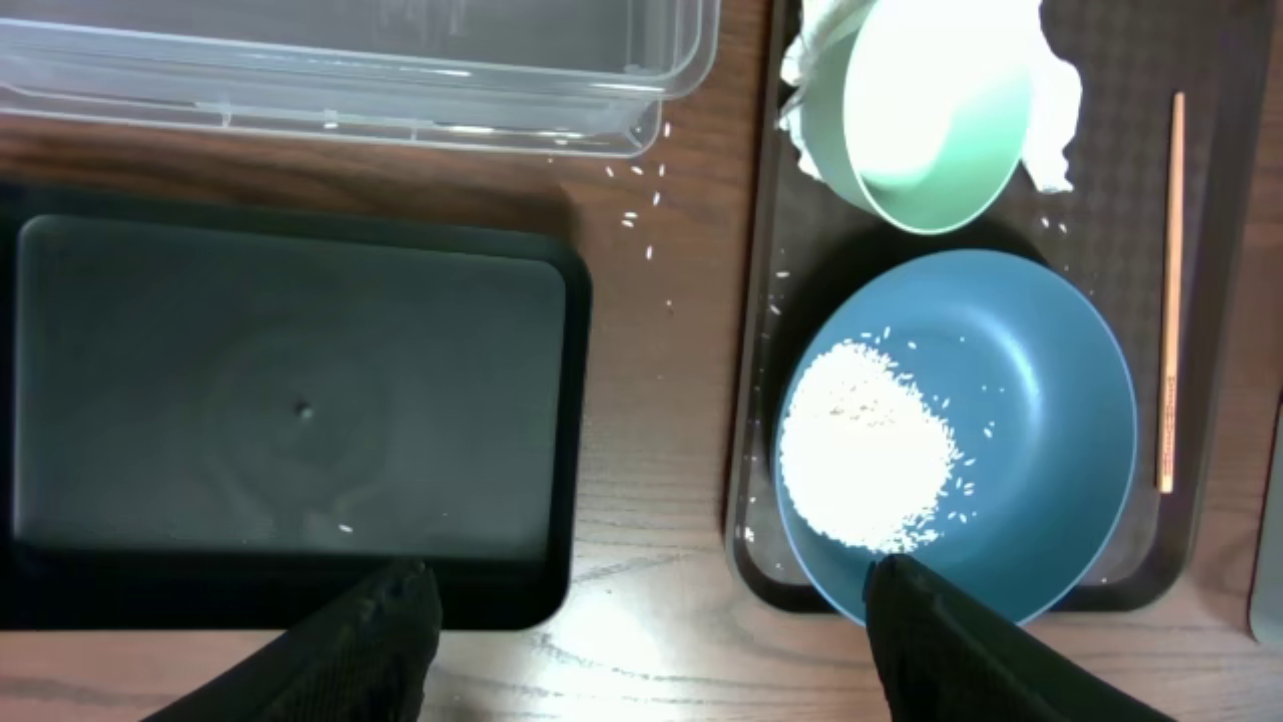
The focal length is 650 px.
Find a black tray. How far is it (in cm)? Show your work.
Position in the image: (295, 400)
Edges: (15, 408), (580, 408)
Apparent span = 580 - 15 = 565 px
Real span ≈ 25.4 cm
Depth = focal length · real span / apparent span = 650 · 25.4 / 565 = 29.2 cm
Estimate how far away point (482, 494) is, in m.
0.331
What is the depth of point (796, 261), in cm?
34.8
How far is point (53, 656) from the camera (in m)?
0.303
